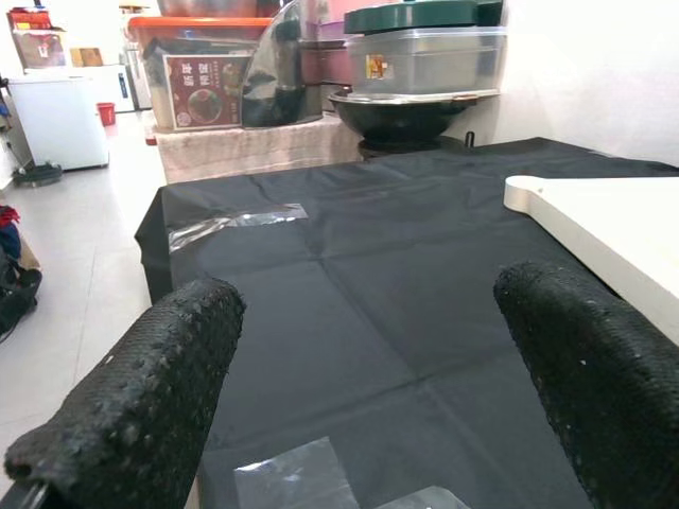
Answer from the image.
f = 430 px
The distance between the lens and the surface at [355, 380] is 30 cm.
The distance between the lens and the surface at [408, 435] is 26 cm.
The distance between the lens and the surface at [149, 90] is 111 cm.
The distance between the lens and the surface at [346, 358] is 32 cm.
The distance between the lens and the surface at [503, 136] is 108 cm.
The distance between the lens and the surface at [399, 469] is 24 cm.
